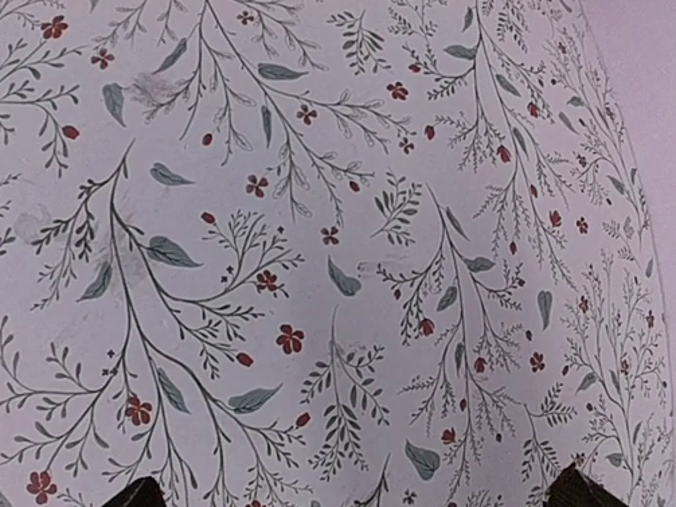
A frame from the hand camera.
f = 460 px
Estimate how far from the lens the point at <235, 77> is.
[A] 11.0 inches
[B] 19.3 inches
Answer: A
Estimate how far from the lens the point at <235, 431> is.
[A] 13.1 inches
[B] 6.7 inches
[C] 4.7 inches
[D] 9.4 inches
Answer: D
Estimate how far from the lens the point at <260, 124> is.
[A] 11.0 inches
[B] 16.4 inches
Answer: A
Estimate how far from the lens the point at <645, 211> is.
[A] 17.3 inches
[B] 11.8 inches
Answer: A
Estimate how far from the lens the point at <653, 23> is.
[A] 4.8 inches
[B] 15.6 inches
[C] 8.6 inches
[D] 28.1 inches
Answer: B
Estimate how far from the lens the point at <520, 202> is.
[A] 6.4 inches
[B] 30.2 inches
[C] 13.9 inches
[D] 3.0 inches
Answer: C
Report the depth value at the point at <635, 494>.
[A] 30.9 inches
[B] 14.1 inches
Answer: B
